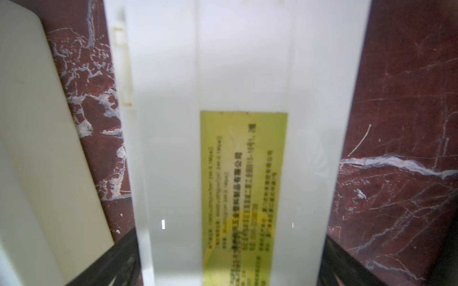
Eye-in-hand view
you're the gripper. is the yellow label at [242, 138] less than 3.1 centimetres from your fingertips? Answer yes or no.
no
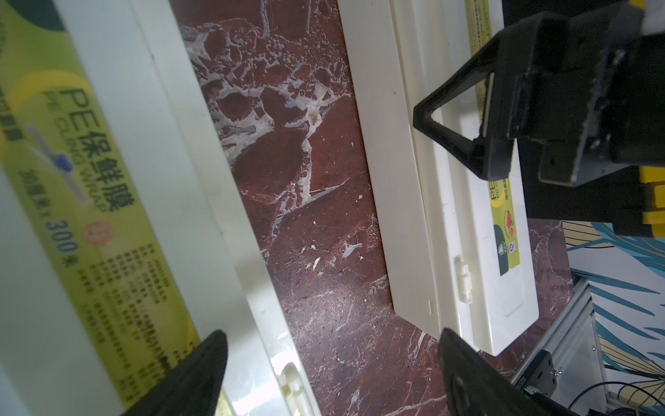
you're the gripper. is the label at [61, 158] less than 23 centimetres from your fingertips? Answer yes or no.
yes
